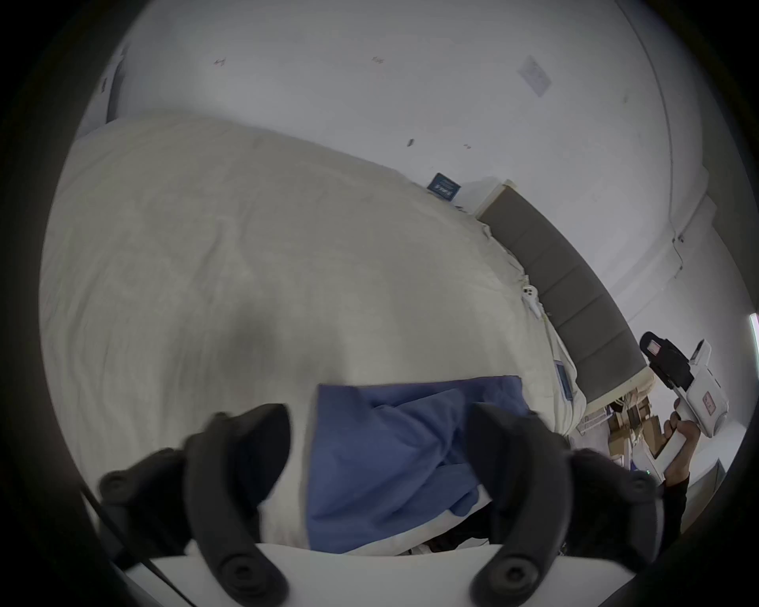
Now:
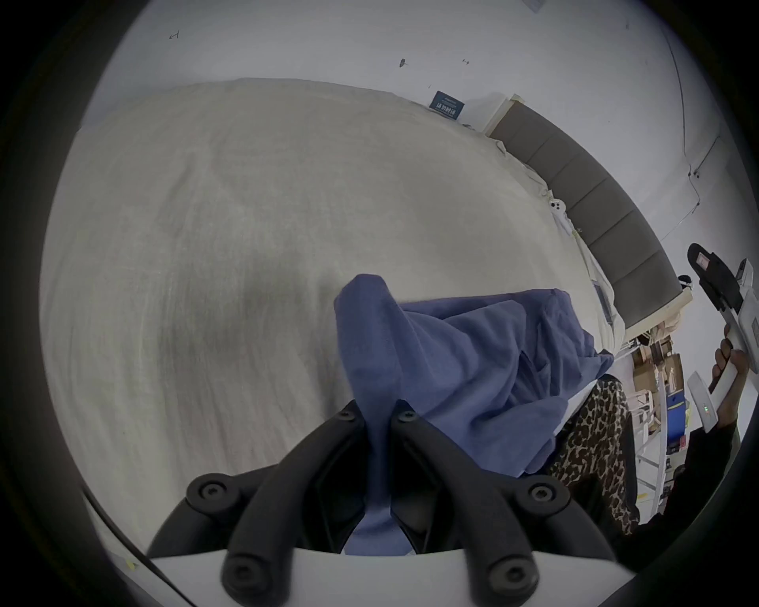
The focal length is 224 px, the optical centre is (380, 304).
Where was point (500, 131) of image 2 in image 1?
[489, 215]
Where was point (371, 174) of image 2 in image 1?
[362, 272]
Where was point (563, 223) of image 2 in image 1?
[534, 308]
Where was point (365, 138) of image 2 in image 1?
[363, 231]
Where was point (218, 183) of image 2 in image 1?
[242, 263]
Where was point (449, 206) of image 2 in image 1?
[421, 303]
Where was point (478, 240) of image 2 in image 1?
[441, 334]
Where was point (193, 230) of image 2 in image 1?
[223, 303]
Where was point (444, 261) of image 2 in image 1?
[406, 353]
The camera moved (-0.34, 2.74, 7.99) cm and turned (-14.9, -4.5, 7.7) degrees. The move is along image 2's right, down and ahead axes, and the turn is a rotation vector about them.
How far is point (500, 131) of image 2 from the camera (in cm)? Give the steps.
Same point in image 1: (489, 215)
Lens distortion: too large to triangulate
Depth: about 80.3 cm
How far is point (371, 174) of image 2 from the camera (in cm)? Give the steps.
Same point in image 1: (362, 272)
Lens distortion: too large to triangulate
Depth: about 26.0 cm
